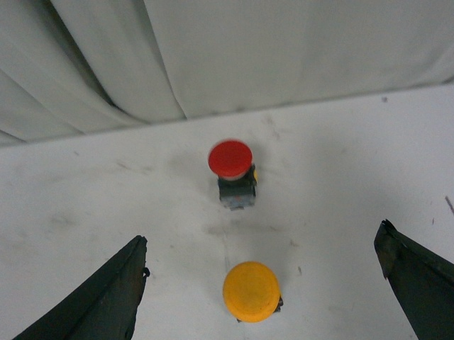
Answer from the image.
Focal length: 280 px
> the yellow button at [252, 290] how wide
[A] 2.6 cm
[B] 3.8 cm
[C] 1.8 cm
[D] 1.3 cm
B
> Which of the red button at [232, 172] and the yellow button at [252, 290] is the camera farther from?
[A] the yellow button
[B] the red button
B
